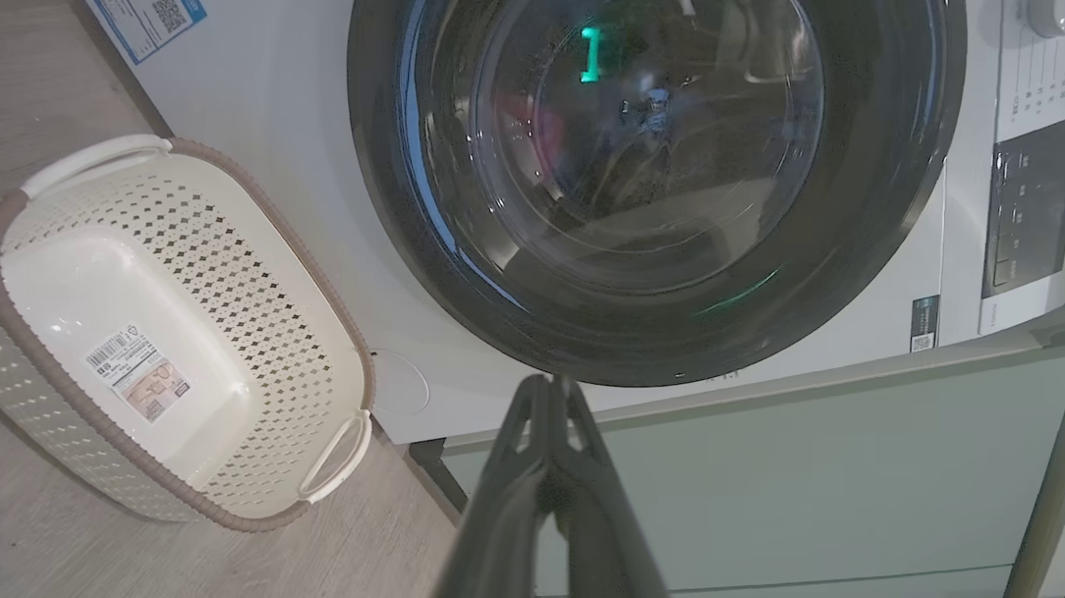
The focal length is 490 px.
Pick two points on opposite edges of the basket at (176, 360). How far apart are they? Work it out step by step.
Physical span ≈ 29.9 cm
Edge pixels: (29, 179), (302, 514)
Span in the image = √((302 - 29)² + (514 - 179)²) = 432 px
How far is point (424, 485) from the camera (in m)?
0.80
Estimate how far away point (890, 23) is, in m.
0.33
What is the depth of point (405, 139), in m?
0.43
